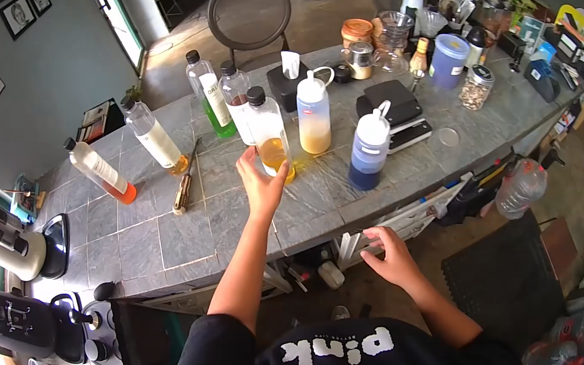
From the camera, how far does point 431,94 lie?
2.382 feet

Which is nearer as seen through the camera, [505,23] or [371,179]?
[371,179]

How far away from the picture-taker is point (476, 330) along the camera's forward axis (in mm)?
307

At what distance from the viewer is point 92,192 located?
2.285ft

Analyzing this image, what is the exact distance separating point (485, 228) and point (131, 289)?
73.39 inches

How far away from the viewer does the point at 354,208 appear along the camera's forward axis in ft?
1.918

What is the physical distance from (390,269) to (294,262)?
0.923 meters

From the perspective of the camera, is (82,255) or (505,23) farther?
(505,23)

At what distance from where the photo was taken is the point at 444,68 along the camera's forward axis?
68.0cm

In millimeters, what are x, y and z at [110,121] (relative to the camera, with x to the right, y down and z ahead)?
(-1086, -344, 1247)

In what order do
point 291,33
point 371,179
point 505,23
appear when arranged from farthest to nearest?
point 291,33 → point 505,23 → point 371,179

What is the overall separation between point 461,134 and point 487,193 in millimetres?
661

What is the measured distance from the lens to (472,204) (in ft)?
3.330

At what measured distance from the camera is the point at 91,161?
1.636 ft

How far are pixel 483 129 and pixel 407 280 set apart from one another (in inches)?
22.38

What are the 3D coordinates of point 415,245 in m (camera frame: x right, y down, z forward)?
(0.739, 0.389, 1.420)

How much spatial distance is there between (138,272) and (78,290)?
0.262m

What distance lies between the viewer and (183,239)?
59.4 cm

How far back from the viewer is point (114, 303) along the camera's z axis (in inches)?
20.43

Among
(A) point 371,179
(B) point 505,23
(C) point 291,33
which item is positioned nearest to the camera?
(A) point 371,179

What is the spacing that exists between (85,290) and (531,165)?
6.867 feet

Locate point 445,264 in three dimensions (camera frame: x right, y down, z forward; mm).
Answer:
(918, 505, 1316)
